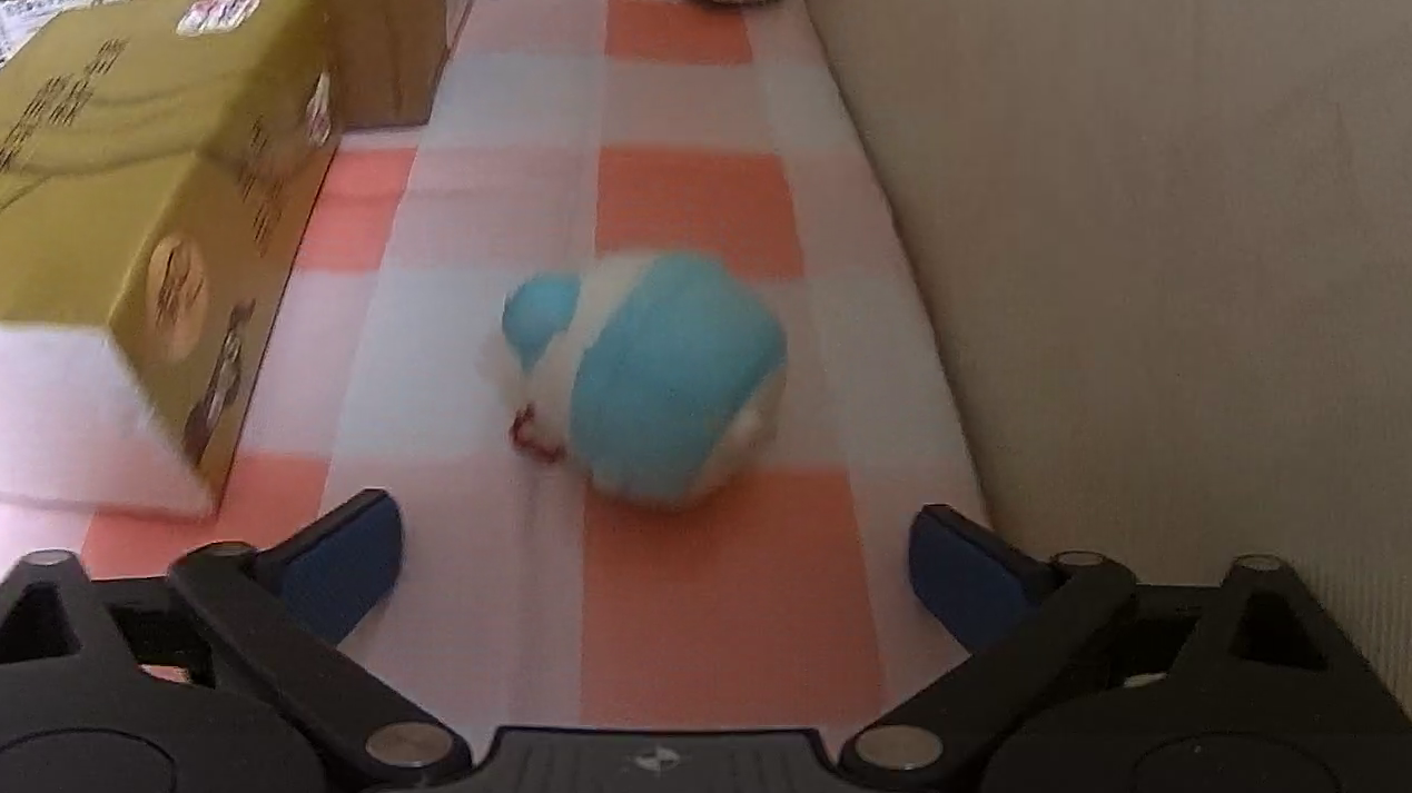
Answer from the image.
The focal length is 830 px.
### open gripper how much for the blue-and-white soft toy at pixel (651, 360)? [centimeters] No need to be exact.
5 centimeters.

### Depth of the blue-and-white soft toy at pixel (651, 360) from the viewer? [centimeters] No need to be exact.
14 centimeters.

